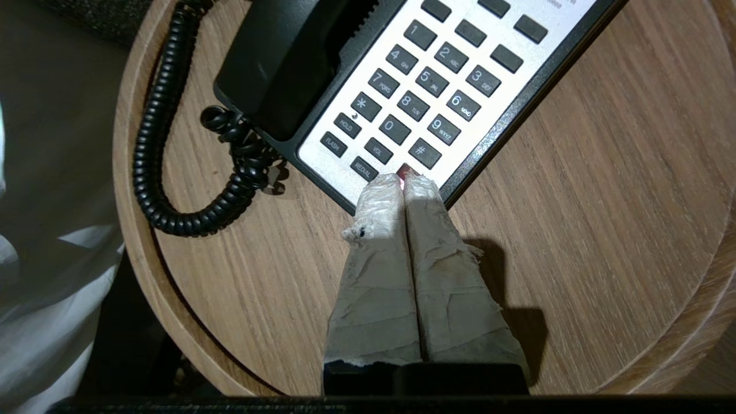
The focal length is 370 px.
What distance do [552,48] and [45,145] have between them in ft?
1.53

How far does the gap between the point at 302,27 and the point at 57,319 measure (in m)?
0.55

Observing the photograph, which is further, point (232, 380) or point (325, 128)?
point (232, 380)

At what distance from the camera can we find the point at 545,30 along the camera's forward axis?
6.95 inches

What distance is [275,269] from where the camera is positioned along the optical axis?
24.0cm

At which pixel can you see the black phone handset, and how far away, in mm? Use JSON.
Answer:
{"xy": [287, 63], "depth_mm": 177}

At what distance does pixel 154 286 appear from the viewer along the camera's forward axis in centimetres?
24.7

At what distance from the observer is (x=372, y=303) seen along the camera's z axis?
0.263ft

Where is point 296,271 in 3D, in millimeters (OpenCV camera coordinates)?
(-46, 39, 238)

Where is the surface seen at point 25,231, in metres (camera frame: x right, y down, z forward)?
(-0.376, 0.023, 0.404)

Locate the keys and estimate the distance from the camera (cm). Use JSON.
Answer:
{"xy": [420, 98], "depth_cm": 19.1}

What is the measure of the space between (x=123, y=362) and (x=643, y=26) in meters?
0.81

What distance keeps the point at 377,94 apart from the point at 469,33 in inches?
2.12

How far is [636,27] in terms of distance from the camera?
0.696ft

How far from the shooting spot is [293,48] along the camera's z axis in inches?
6.85

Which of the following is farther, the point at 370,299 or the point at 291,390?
the point at 291,390

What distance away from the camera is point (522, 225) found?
0.719ft

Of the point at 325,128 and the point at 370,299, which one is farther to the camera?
the point at 325,128

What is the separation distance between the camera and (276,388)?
0.24 meters
